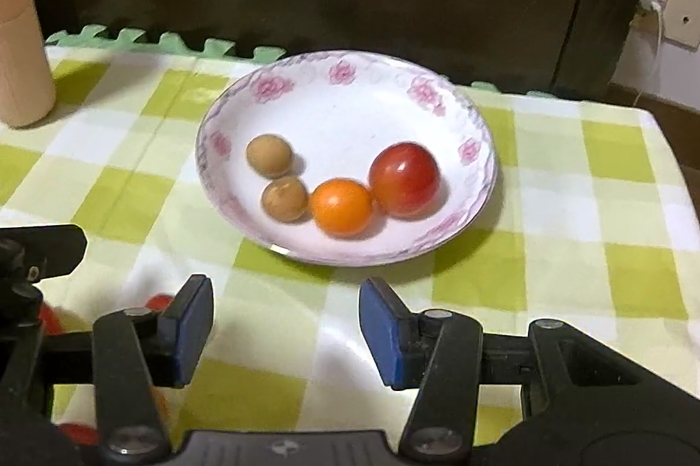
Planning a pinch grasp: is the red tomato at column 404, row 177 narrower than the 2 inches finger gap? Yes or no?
Yes.
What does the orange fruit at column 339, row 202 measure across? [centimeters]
3.5 centimeters.
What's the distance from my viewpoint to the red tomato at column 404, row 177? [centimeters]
27.4 centimeters.
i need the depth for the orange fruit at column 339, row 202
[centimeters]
27.4 centimeters.
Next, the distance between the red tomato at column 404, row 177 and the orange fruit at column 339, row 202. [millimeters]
38 millimeters.
